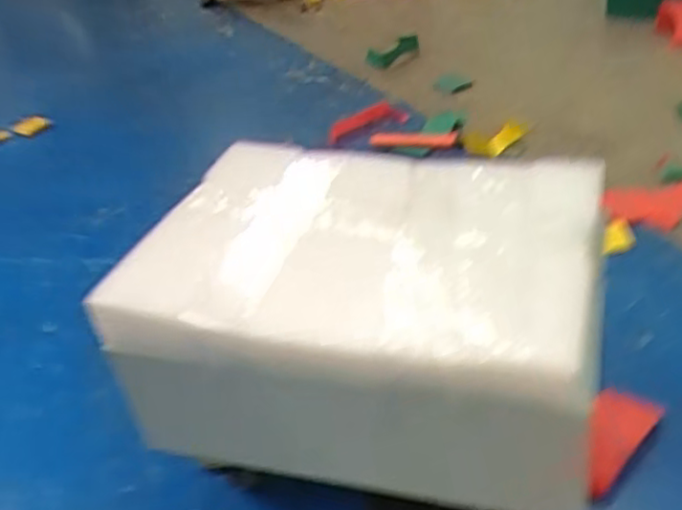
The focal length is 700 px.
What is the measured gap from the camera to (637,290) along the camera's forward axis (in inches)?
28.15

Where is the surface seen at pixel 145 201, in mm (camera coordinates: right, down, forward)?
(-298, -84, 1110)

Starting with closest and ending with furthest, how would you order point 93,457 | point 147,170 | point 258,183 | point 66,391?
point 258,183, point 93,457, point 66,391, point 147,170

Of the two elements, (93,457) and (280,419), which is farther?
(93,457)

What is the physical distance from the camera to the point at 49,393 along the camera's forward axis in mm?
750

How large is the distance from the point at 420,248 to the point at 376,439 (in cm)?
12.5

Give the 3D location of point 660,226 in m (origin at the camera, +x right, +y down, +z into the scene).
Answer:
(0.387, -0.034, 0.813)

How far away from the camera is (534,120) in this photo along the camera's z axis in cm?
135.5

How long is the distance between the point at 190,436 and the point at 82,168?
0.861 metres

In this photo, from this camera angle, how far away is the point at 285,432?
0.461 metres

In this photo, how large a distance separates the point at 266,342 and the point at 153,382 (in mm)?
106

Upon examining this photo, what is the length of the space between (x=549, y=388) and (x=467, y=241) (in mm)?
126

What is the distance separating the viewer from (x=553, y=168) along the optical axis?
0.477m

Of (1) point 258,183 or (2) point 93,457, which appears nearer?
(1) point 258,183

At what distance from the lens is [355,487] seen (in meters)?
0.469

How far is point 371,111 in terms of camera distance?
1.182 m

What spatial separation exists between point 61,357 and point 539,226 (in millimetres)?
555

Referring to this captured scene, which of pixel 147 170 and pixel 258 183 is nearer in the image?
pixel 258 183

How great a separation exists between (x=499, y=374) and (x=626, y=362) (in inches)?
12.77

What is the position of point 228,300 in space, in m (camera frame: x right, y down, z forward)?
(-0.070, 0.028, 0.445)

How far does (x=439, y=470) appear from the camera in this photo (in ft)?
1.414

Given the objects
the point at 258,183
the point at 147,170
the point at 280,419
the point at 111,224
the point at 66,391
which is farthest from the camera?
the point at 147,170

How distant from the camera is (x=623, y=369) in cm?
62.9
